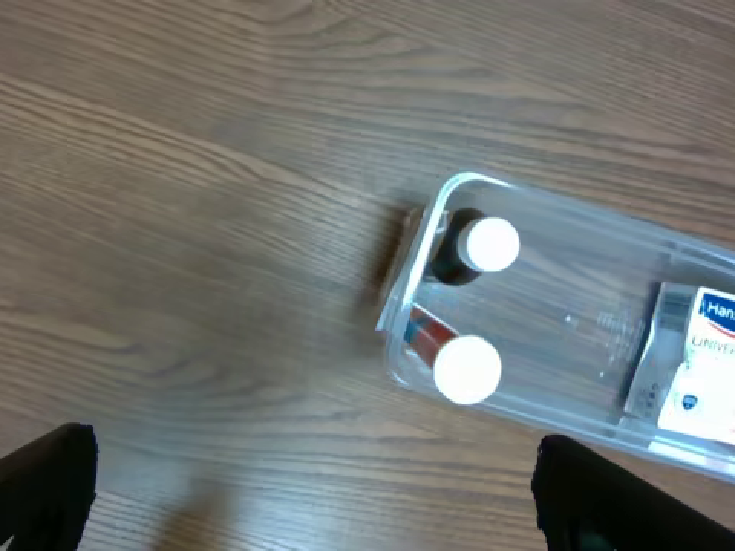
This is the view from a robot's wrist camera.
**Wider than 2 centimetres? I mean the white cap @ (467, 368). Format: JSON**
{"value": true}

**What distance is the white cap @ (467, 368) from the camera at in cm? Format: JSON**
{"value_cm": 24.7}

